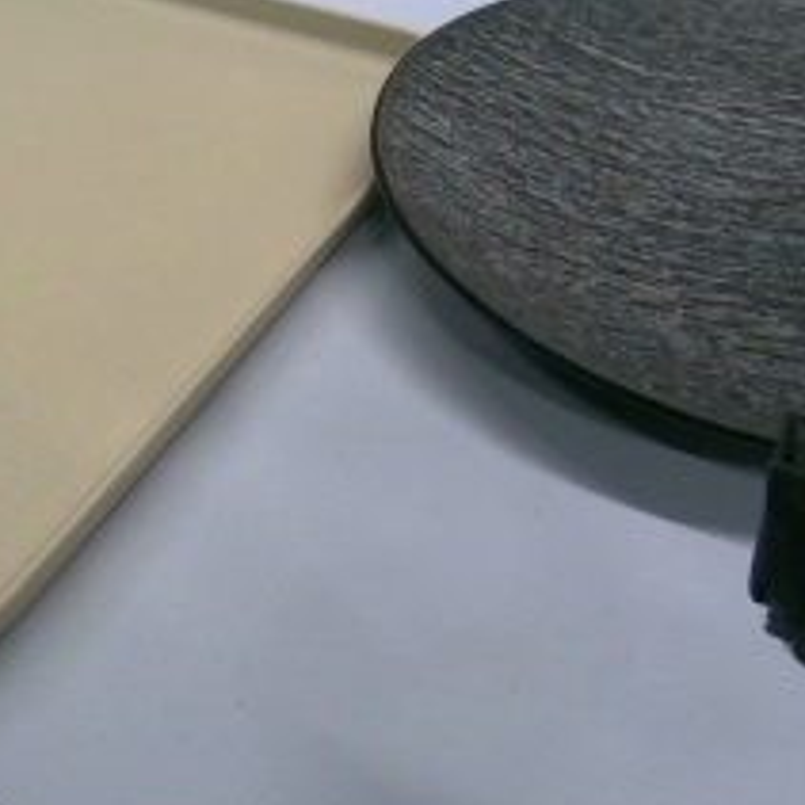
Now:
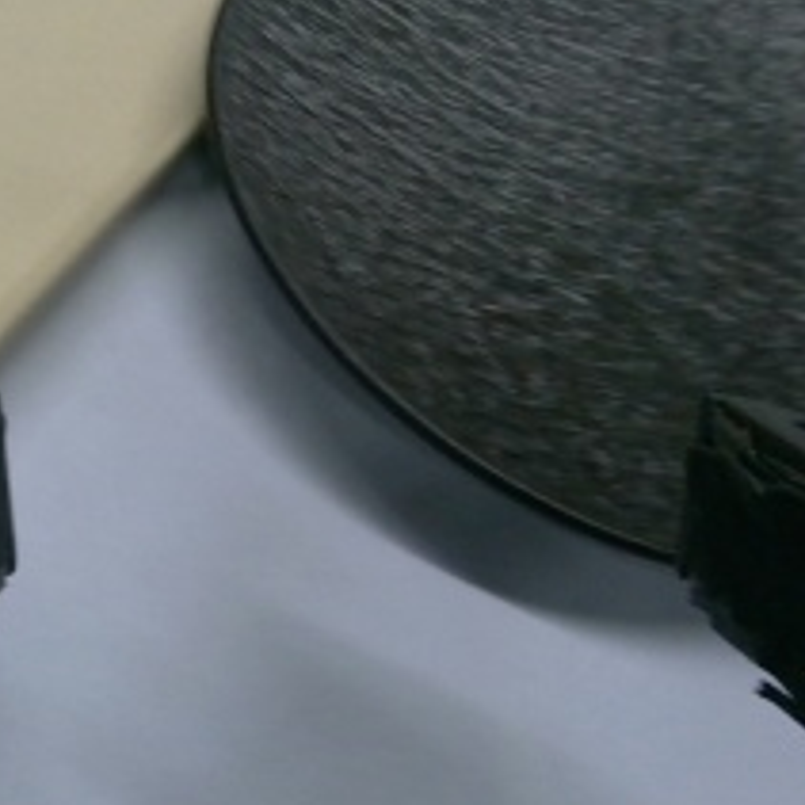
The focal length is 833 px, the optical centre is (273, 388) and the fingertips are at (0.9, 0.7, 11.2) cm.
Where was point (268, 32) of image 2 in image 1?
[418, 120]
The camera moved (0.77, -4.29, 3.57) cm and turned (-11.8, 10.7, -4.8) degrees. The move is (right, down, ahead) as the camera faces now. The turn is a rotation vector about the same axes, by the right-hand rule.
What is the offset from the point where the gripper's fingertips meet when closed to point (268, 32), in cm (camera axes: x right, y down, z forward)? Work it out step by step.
In image 1: (418, 120)
Lens distortion: small
Without the rotation = (418, 120) rotated by (11.8, -10.7, 4.8) degrees = (298, -71)
Parallax in y = -71 − 32 = -103 px
Pixels from centre = -71 − 388 = -459 px
Depth = (focal length × move down − pixels from centre × move ahead) / parallax = (833 × (-4.29) − (-459) × 3.57) / (-103) = (-3573.57 − (-1638.63)) / (-103) = -1934.94 / (-103) = 18.8 cm
Right of the camera = (x − centre x) × depth / focal length = (268 − 273) × 18.8 / 833 = -0.1 cm
Down from the camera = (y − centre y) × depth / focal length = (32 − 388) × 18.8 / 833 = -8.0 cm
From the fingertips = (right, down, depth) − fingertips = (-0.1, -8.0, 18.8) − (0.9, 0.7, 11.2) = (-1.0, -8.7, 7.6) cm
Between the fingers? no
